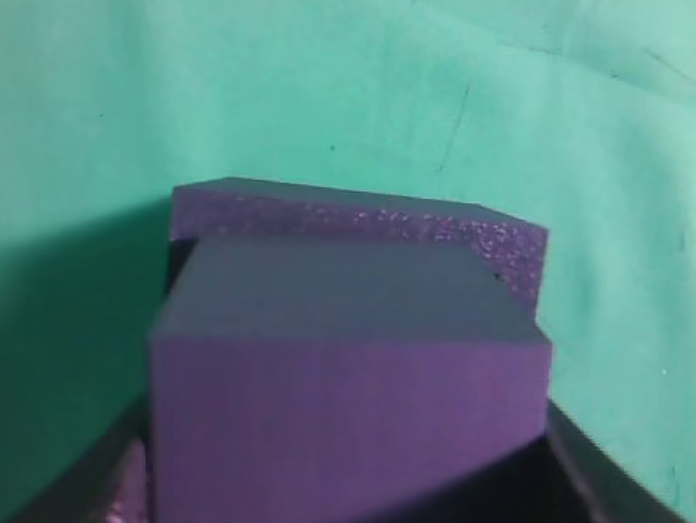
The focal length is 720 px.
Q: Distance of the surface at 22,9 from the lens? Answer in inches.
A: It's 8.9 inches away.
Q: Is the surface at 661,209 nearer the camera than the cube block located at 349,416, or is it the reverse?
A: It's the cube block located at 349,416.
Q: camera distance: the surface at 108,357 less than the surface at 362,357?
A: no
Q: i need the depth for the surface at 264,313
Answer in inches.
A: Estimated at 4.0 inches.
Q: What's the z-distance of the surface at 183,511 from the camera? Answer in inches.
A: The depth is 3.9 inches.
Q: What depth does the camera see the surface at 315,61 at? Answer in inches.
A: About 9.0 inches from the camera.
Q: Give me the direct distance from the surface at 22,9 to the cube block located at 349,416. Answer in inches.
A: Estimated: 7.6 inches.
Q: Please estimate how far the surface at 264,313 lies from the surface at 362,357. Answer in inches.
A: Close to 0.6 inches.
